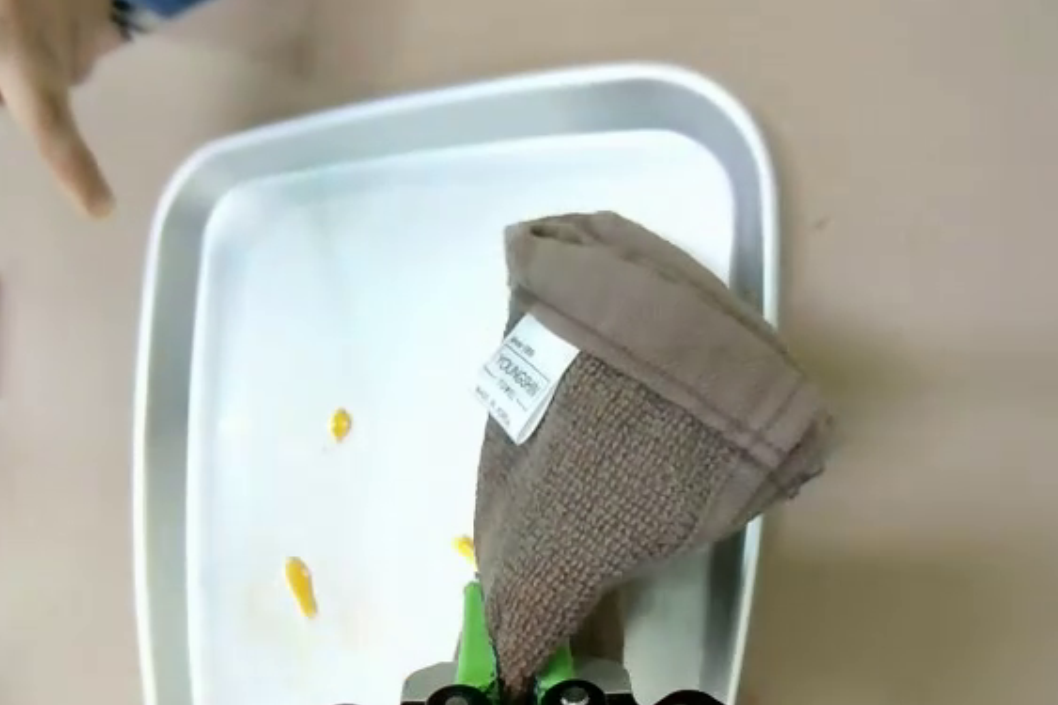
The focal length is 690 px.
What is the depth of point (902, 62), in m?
0.171
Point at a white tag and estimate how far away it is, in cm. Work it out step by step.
Position in the image: (519, 378)
Edges: (494, 418), (553, 335)
Span in pixels = √((553 - 494)² + (418 - 335)²) = 102 px
Physical span ≈ 1.9 cm
Distance = focal length × physical span / span in pixels = 690 × 1.9 / 102 = 12.9 cm
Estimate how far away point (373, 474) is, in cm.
29.1
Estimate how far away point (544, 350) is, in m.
0.119
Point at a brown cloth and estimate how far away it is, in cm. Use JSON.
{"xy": [683, 423], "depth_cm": 11.1}
